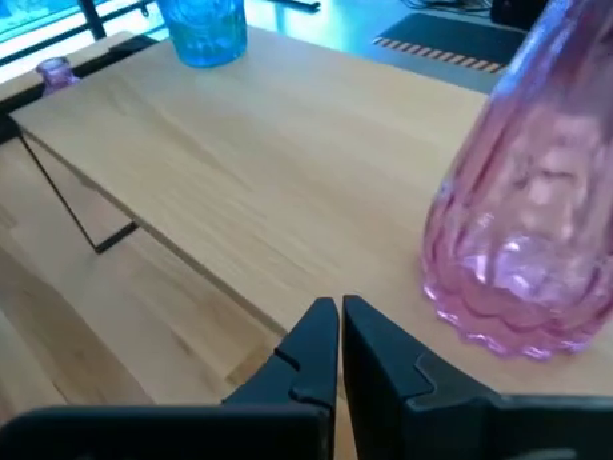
Q: fingertip offset to the pink vase seen at [547, 208] in gripper frame? Roughly is fine.
Answer: right: 7 cm; up: 2 cm; forward: 3 cm
